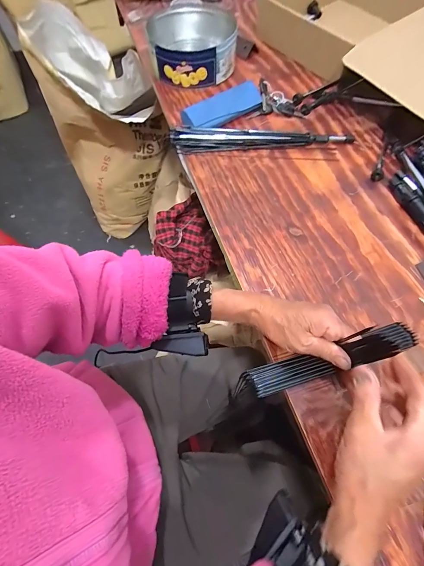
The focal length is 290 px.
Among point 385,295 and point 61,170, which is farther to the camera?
point 61,170

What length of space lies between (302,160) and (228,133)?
0.151 m

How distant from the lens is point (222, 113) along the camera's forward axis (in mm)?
581

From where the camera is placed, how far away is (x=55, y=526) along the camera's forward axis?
0.613ft

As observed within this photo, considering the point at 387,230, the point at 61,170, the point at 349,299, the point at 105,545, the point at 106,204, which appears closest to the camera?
the point at 105,545

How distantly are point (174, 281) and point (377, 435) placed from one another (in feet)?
0.854

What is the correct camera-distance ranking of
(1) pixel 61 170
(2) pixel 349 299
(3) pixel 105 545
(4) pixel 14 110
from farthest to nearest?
(4) pixel 14 110 > (1) pixel 61 170 > (2) pixel 349 299 > (3) pixel 105 545

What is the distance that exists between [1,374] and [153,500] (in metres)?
0.305

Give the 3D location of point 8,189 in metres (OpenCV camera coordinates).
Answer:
(-1.204, -0.550, 1.720)

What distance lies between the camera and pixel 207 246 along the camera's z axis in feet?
2.144

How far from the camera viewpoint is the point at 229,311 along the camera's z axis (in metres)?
0.349

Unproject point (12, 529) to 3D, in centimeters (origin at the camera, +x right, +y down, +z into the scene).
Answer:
(-11.4, 14.1, 16.6)

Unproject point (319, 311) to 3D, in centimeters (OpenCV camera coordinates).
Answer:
(12.4, 3.2, 33.4)

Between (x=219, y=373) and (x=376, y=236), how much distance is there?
1.265ft

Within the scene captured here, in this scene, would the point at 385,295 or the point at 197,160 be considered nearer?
the point at 385,295

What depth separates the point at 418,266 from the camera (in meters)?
0.441

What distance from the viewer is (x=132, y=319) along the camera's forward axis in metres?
0.323

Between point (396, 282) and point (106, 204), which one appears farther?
point (106, 204)

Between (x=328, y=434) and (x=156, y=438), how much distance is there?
0.304m

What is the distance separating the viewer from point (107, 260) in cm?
34.9

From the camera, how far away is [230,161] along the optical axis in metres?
0.546

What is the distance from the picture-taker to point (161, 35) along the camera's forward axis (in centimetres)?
72.7

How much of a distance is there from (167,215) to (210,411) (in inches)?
17.08
